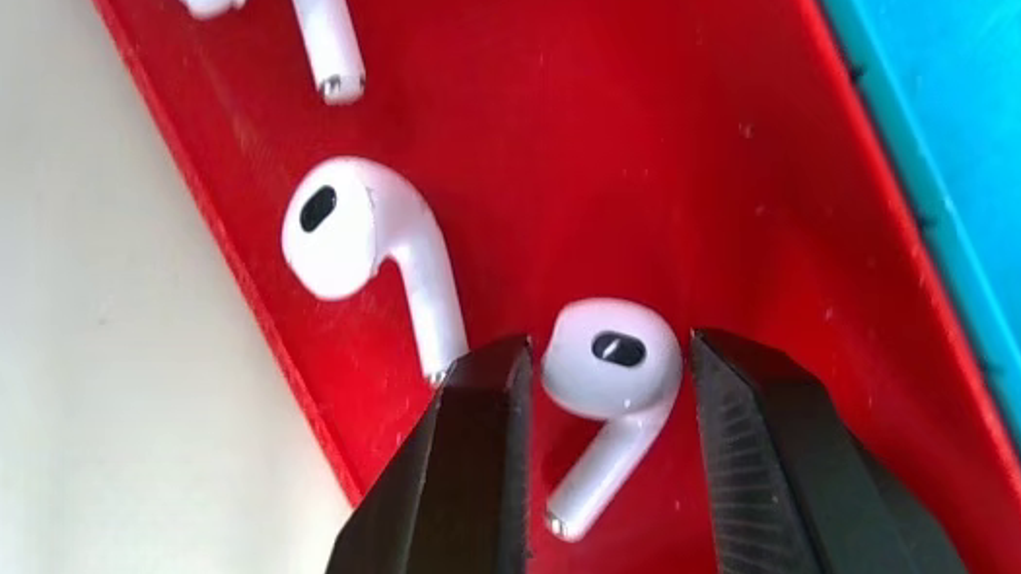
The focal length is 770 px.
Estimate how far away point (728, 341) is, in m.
0.09
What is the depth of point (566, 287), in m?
0.11
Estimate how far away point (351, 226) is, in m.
0.09
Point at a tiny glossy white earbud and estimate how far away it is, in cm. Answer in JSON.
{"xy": [611, 366], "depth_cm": 9.7}
